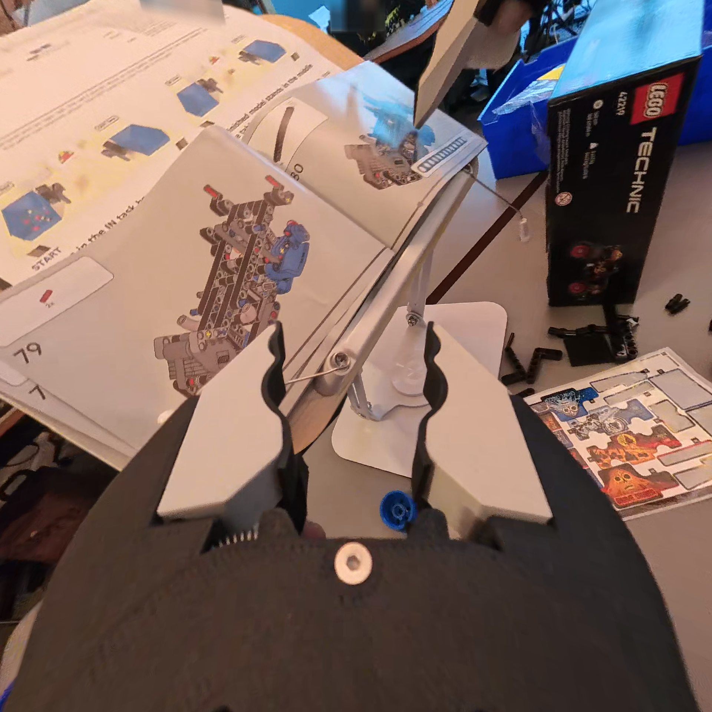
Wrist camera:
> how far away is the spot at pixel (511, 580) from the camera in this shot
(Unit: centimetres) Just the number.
4.7
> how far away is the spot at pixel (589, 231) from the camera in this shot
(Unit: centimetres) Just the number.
25.3
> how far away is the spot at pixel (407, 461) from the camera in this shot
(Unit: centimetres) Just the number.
29.4
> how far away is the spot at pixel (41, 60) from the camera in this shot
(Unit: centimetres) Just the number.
21.5
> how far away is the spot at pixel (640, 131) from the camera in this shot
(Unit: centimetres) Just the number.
19.4
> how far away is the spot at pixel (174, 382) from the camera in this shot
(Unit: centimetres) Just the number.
15.0
